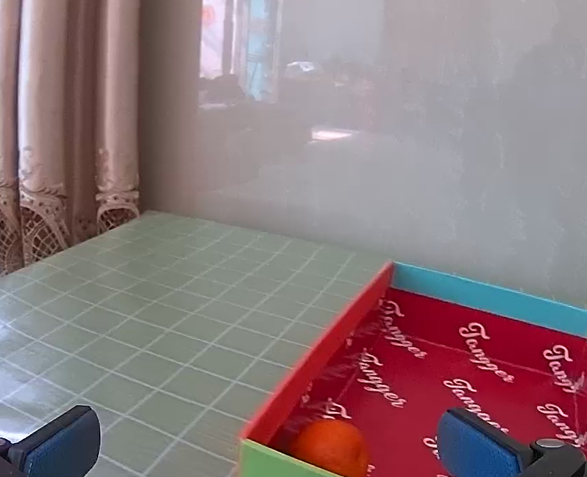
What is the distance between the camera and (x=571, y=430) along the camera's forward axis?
11.02 inches

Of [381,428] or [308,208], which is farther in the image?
[308,208]

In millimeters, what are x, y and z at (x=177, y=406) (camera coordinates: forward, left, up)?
(281, 67, -96)

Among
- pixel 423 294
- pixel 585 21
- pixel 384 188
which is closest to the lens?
pixel 423 294

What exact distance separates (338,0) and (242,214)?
0.30 meters

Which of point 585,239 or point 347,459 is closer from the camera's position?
point 347,459

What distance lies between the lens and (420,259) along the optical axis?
1.944ft

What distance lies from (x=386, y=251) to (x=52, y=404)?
0.43 metres

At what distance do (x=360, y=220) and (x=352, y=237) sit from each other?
0.02m

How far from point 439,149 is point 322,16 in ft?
0.68

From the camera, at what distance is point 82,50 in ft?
1.98

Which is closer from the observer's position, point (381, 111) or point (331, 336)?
point (331, 336)

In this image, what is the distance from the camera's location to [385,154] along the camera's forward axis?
0.58 meters

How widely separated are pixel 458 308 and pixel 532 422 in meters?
0.11

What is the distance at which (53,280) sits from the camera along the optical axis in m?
0.42

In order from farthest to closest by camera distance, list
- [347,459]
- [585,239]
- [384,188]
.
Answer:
[384,188], [585,239], [347,459]

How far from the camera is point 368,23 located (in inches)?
21.77

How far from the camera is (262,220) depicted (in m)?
0.66

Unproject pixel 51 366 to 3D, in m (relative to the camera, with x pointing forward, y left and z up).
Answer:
(0.302, 0.157, -0.081)

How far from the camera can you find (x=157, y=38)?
66.0 centimetres

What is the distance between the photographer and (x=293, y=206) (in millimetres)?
641

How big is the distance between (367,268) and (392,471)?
0.969 feet

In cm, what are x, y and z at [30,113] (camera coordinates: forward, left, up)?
(56.9, 32.1, 16.1)
